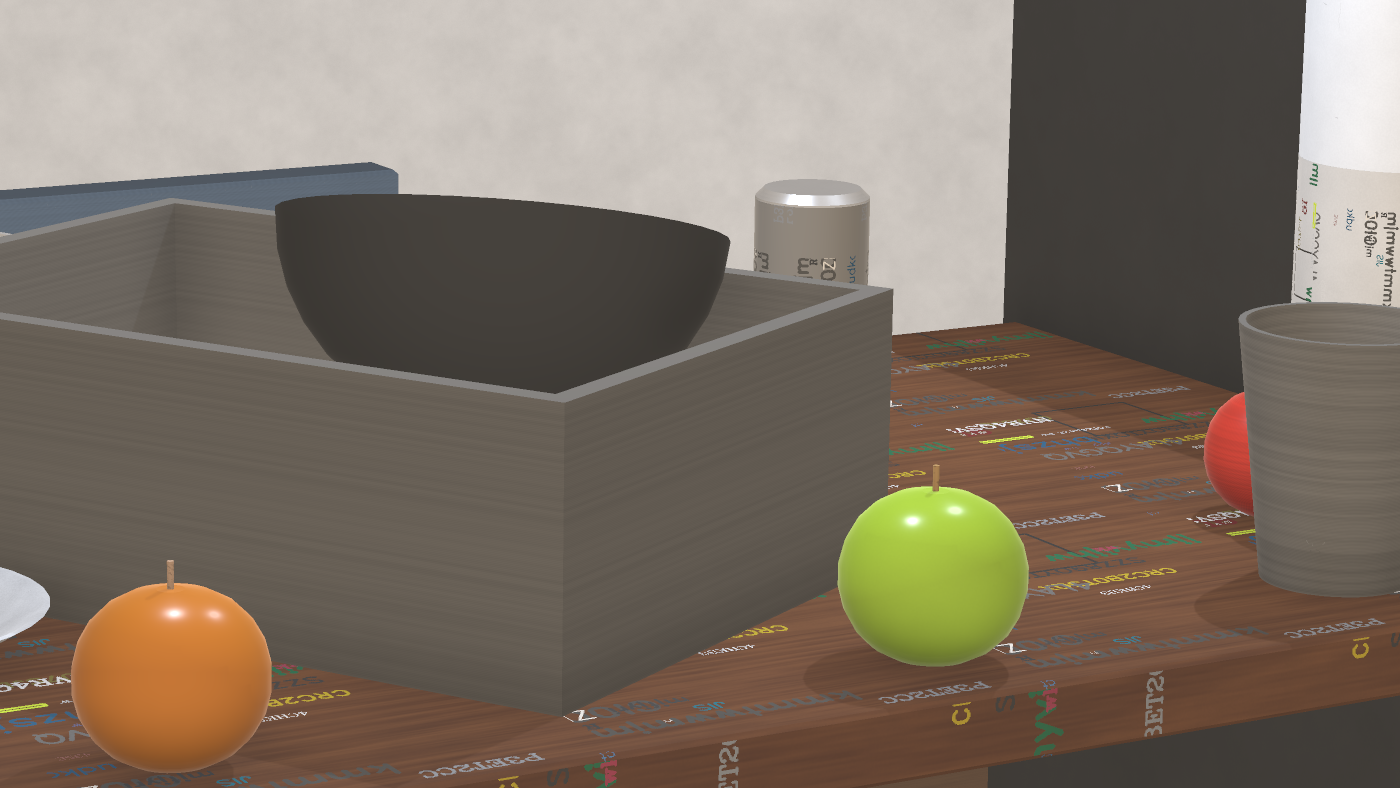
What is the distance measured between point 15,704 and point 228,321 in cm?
38.9

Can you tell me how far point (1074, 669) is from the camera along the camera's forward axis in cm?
155.7

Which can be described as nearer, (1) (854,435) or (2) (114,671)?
(2) (114,671)

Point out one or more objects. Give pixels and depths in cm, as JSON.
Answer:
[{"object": "bowl", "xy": [496, 285], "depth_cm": 156.6}]

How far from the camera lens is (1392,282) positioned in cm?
178.6

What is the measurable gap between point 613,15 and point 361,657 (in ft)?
9.139

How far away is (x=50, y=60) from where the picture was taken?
4243 millimetres

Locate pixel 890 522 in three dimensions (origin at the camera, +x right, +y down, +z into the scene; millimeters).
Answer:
(73, 49, 1535)

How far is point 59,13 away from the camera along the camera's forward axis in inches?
166.64

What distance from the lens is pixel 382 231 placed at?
157.2cm

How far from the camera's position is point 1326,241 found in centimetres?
179.8

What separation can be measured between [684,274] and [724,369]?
6.0 cm

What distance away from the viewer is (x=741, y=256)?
4334 mm

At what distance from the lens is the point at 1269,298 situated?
2.013 m

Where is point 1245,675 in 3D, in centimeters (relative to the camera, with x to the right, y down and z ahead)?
(21.7, 11.2, 158.7)

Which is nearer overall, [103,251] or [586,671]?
[586,671]

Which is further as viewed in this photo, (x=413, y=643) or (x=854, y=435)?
(x=854, y=435)

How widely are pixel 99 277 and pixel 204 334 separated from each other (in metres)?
0.068
